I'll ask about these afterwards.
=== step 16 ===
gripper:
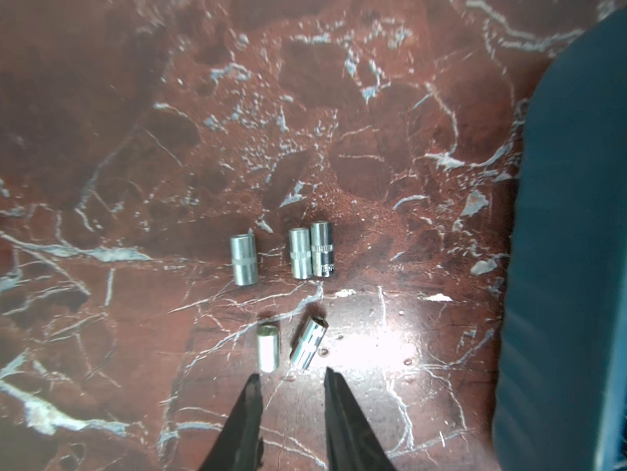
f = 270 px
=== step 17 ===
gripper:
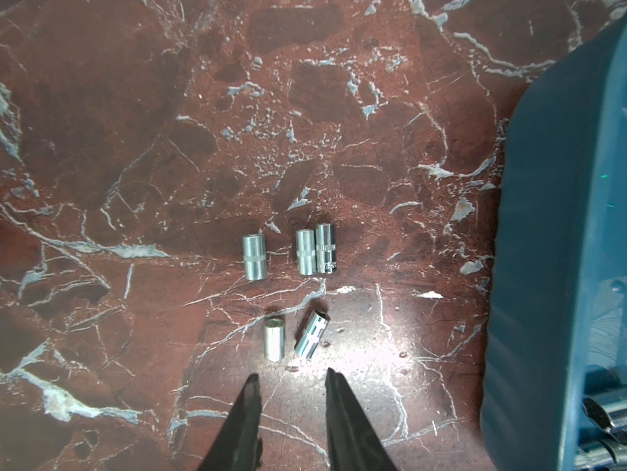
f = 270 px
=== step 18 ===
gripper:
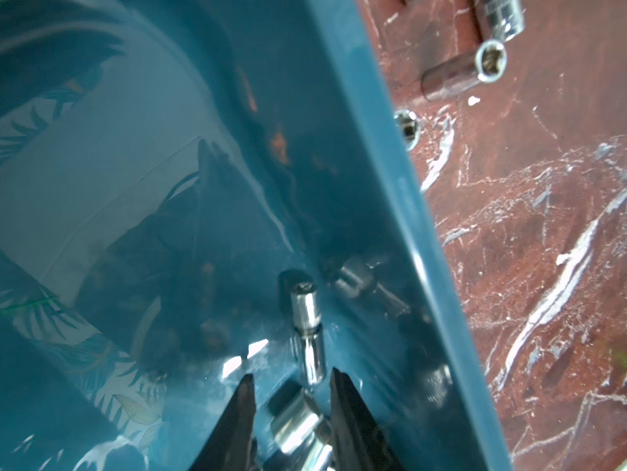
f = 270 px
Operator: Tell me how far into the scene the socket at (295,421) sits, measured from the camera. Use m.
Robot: 0.108
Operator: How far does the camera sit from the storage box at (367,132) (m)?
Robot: 0.036
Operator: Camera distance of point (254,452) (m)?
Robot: 0.117
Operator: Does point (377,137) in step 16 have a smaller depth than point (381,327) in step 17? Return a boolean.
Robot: True
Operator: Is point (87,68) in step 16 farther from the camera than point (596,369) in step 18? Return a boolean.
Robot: False
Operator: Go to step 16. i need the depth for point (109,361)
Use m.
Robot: 0.152
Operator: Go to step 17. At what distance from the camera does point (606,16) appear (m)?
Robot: 0.150
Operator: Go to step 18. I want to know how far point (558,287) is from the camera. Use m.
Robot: 0.161
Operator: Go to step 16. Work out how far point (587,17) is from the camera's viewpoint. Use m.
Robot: 0.133
